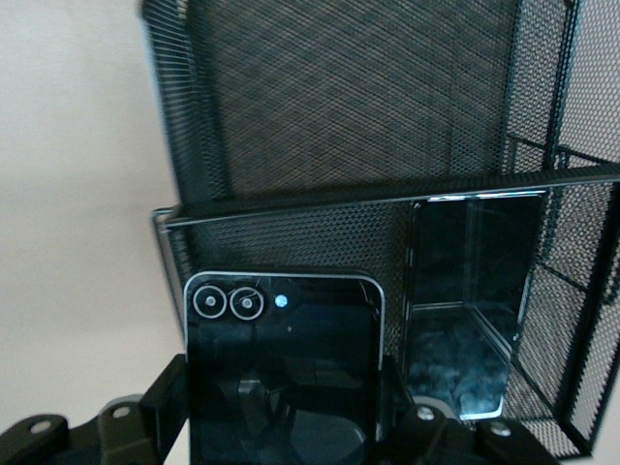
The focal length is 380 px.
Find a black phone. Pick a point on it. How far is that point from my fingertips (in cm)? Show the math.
Where the fingertips would meet: at (287, 370), depth ≈ 16.4 cm
Black phone: at (285, 349), depth ≈ 14.1 cm
Forward = object depth - fingertip depth = 14.1 - 16.4 = -2.3 cm
Right of the fingertips ≈ 0.1 cm
Down from the fingertips ≈ -1.6 cm
Distance = √(forward² + right² + down²) = √((-2.3)² + 0.1² + (-1.6)²) = 2.8 cm
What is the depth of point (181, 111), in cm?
20.2
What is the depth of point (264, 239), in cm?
19.2
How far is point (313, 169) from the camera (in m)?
0.312
